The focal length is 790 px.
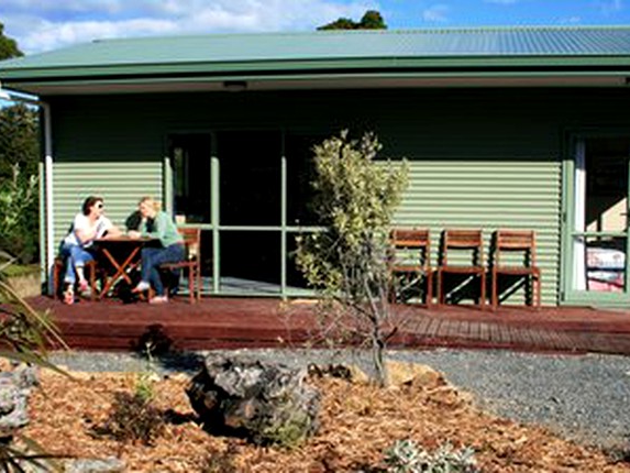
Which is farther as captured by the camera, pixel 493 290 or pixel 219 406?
pixel 493 290

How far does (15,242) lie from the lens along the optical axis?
1244 centimetres

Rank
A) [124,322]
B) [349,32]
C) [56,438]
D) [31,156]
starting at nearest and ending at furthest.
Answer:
[56,438], [124,322], [349,32], [31,156]

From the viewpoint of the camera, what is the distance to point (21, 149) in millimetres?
24598

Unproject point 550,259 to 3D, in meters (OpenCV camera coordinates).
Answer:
(2.66, 0.26, 8.94)

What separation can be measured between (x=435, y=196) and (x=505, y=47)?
6.02 feet

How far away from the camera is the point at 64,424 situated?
4270mm

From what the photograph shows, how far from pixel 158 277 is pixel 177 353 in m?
1.83

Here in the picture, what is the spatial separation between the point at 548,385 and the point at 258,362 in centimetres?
271

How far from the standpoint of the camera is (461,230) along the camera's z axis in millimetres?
9027

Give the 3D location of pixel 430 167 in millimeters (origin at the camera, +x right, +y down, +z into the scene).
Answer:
(1324, -788, 9080)

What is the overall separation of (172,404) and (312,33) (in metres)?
8.86

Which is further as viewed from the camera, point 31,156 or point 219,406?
point 31,156

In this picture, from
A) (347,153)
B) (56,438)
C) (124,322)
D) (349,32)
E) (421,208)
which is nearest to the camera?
(56,438)

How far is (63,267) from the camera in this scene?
9.48 m

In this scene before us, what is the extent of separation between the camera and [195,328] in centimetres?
745

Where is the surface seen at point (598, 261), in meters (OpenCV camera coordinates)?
(3.19, 0.28, 8.86)

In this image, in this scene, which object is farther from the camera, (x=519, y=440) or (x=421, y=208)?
(x=421, y=208)

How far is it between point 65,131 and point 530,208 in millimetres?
5662

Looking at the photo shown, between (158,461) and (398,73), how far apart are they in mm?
5259

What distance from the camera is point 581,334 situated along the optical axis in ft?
25.2

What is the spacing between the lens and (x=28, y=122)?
29.1 metres

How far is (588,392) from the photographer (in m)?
5.70
